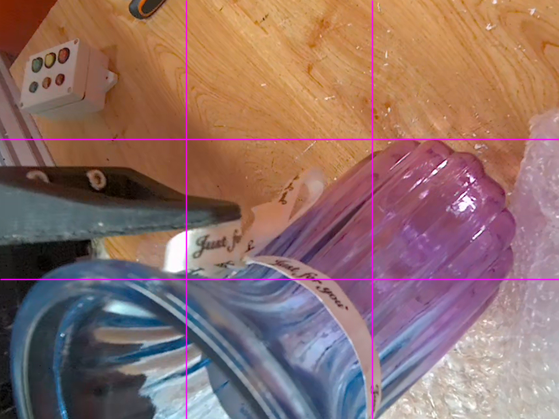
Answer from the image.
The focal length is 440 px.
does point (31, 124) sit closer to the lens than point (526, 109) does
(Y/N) N
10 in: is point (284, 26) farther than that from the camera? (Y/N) Y
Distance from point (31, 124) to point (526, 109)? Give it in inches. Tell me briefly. My estimate is 20.9 in.
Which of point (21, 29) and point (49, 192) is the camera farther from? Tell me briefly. My answer is point (21, 29).
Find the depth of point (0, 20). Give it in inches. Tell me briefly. The camera is 24.2 in from point (0, 20).
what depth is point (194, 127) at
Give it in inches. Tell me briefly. Its depth is about 16.8 in.
